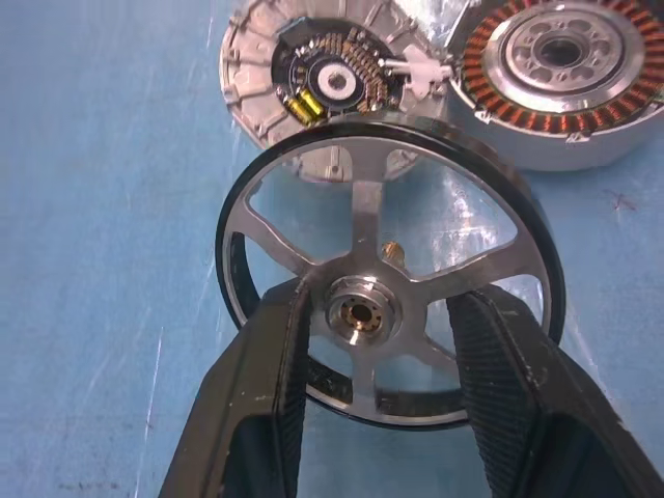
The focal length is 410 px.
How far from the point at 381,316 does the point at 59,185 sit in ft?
0.83

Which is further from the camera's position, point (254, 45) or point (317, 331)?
point (254, 45)

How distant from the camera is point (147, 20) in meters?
0.29

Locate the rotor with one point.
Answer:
(389, 272)

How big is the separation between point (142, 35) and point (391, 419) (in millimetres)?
308

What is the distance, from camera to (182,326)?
0.668 feet

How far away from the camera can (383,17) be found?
166mm

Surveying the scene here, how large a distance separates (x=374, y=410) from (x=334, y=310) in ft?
0.11

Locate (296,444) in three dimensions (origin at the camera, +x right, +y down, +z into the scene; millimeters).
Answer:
(-7, 35, 73)

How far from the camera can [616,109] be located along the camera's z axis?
15.2cm

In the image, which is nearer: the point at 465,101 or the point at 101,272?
the point at 465,101

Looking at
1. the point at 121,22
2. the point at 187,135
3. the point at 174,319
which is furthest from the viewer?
the point at 121,22

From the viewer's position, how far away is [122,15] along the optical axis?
302mm

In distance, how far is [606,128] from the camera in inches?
5.99

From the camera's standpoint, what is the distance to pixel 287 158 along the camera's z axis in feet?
0.30

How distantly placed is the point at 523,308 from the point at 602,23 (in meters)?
0.15

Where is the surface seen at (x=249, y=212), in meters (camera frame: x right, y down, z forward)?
(-0.020, -0.010, 0.098)

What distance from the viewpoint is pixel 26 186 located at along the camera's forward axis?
0.27 metres
